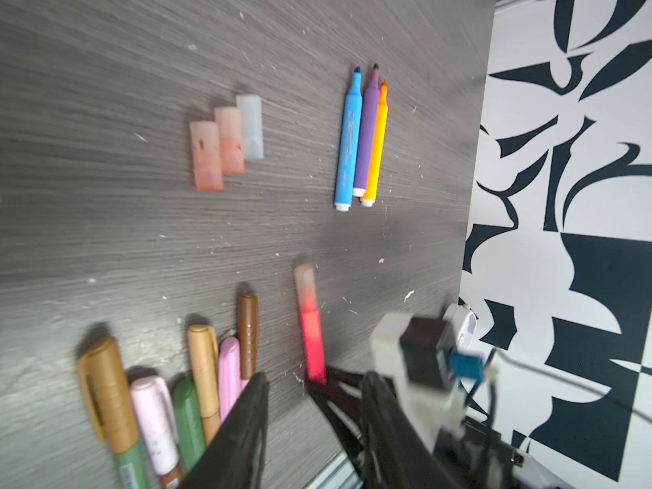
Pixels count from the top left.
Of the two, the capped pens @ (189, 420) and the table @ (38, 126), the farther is the capped pens.
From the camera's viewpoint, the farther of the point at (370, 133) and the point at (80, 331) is the point at (370, 133).
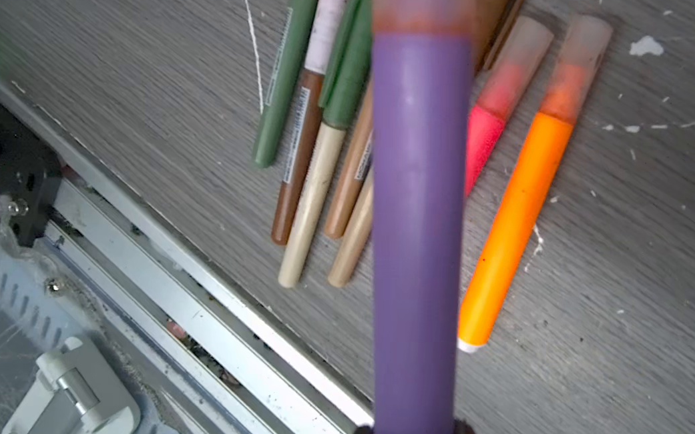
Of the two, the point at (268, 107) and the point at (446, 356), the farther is the point at (268, 107).
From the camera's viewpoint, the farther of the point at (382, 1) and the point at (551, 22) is the point at (551, 22).
